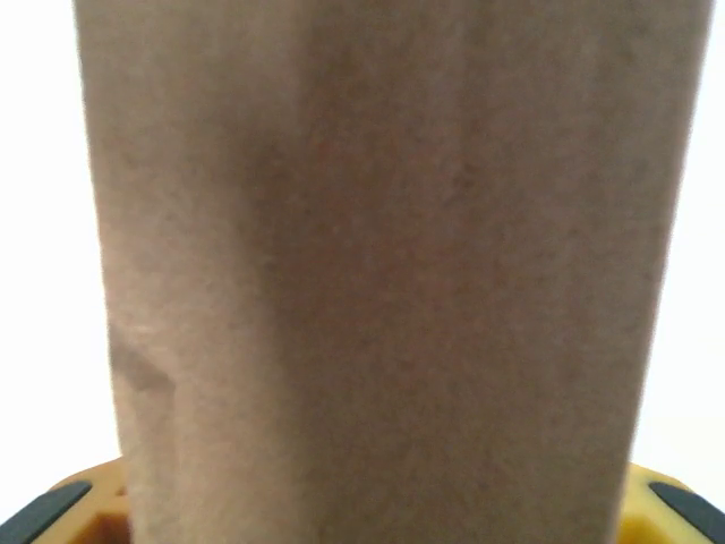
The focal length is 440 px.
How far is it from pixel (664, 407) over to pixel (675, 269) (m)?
0.073 meters

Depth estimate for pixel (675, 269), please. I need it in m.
0.199 meters

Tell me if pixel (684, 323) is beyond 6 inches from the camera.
yep

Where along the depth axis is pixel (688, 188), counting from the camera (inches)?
7.5 inches

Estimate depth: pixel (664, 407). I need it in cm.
21.9 centimeters

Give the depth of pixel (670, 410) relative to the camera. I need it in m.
0.222 meters

